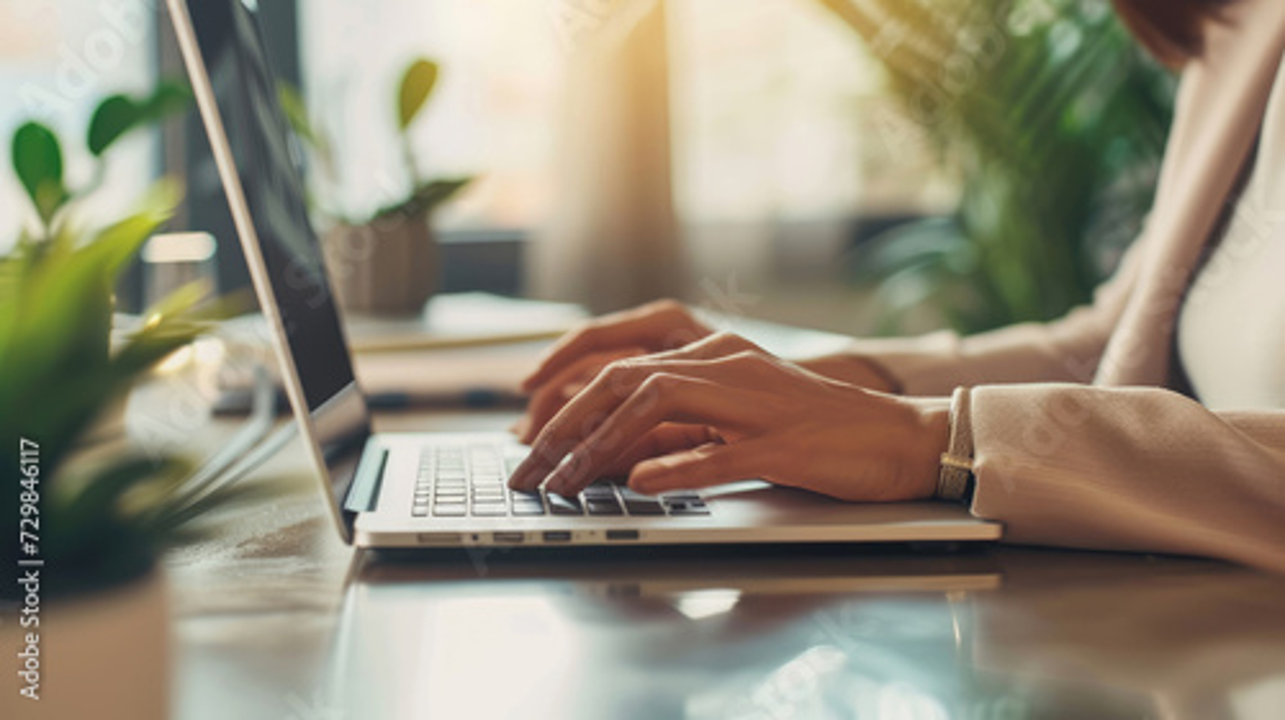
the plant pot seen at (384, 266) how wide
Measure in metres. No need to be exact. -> 0.1 metres
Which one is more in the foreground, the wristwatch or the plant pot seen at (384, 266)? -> That would be the wristwatch.
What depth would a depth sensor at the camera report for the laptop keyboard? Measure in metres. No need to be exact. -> Somewhere near 0.8 metres.
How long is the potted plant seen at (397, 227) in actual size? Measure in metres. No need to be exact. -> Best guess, 0.2 metres.
